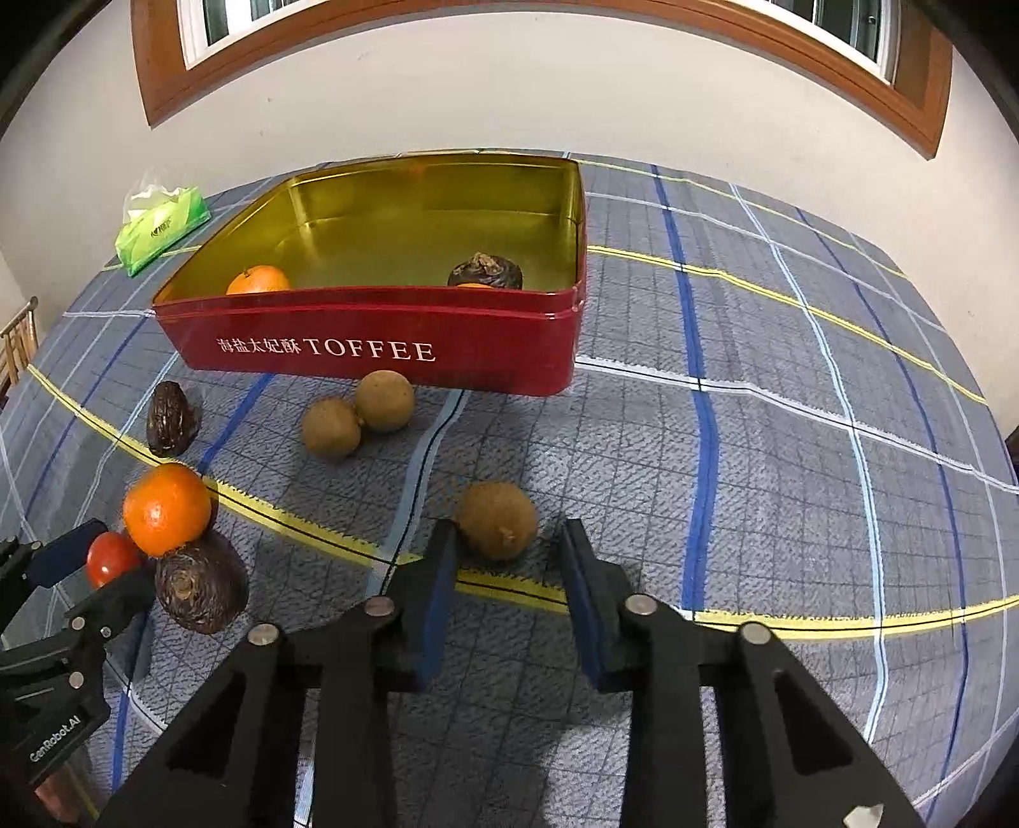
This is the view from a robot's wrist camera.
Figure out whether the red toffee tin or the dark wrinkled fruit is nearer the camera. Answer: the red toffee tin
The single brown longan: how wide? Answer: 2.3 cm
